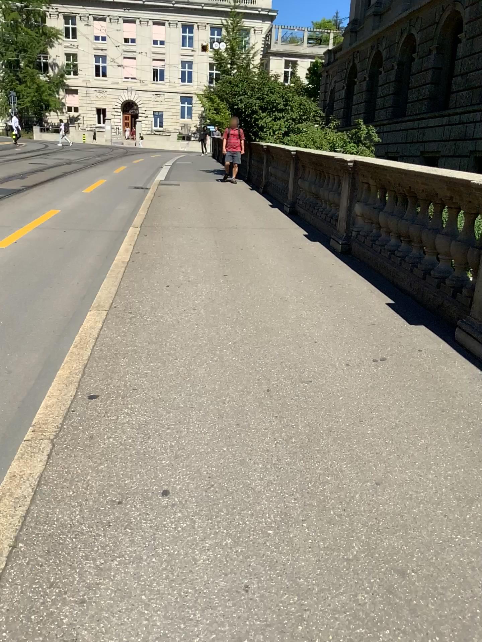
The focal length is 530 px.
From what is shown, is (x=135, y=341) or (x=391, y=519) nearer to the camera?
(x=391, y=519)

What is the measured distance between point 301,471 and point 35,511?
1067mm

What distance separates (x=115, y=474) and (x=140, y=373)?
0.97m

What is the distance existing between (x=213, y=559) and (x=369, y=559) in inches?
20.8

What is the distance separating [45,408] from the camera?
2691mm

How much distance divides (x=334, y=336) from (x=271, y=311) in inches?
24.7

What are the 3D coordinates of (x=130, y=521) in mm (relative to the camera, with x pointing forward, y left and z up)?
(1950, 407, -739)

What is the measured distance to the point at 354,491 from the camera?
2.15 meters

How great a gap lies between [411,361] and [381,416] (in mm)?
775

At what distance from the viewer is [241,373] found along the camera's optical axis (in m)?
3.17

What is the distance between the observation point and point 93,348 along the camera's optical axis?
3.44 metres

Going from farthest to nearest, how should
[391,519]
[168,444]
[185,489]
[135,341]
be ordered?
[135,341] → [168,444] → [185,489] → [391,519]

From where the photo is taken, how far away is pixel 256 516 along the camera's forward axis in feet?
6.59

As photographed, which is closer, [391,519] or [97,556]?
[97,556]

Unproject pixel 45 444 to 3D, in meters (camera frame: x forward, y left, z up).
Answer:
(2.42, 0.89, -0.57)

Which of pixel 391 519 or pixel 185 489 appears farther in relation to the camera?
pixel 185 489

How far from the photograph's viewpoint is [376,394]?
2.95 metres

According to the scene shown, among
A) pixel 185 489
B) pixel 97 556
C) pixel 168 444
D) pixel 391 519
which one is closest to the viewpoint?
pixel 97 556

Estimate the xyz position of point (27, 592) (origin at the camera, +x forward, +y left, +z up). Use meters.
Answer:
(1.66, 0.66, -0.85)

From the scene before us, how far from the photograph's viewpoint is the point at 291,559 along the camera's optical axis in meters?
1.82

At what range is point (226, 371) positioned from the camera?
3197mm

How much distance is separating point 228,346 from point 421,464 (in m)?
1.57

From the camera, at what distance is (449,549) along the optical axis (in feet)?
6.11
